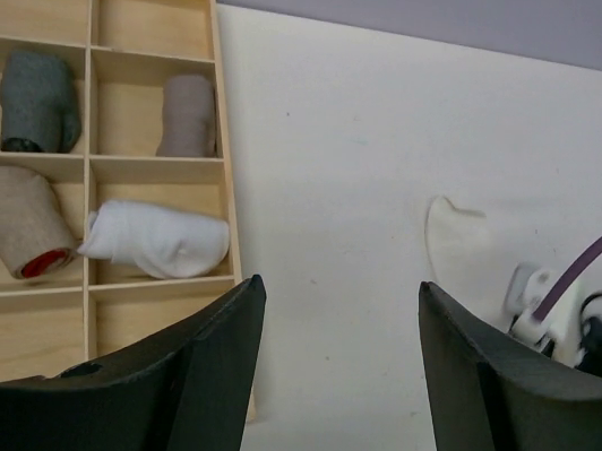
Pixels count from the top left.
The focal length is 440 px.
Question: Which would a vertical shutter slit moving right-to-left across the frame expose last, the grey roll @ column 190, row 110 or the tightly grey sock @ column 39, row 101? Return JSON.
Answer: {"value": "the tightly grey sock"}

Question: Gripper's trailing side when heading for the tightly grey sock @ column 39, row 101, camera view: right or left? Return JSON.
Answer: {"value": "right"}

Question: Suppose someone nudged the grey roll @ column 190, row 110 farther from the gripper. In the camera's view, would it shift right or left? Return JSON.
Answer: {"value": "left"}

